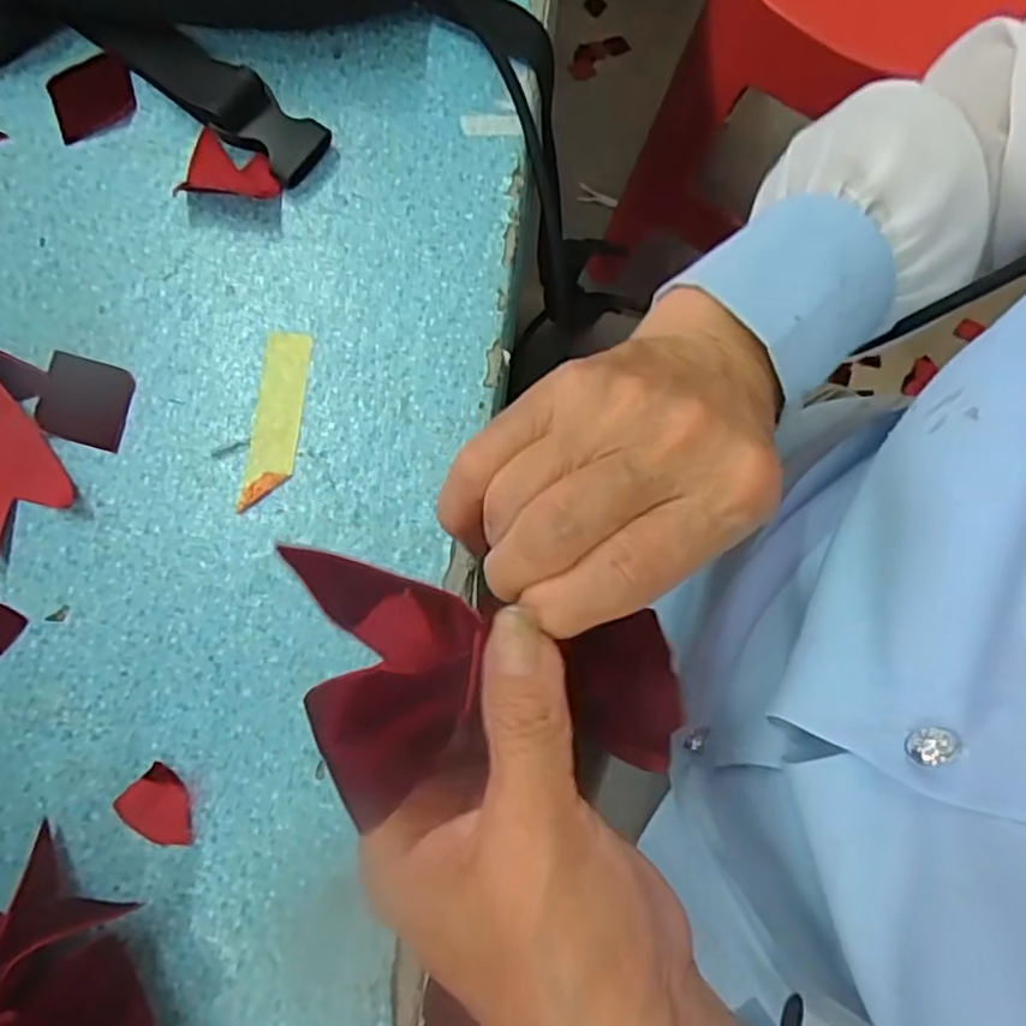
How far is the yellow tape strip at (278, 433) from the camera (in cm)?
27.9
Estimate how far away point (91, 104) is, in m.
0.305
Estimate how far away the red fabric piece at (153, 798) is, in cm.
24.7
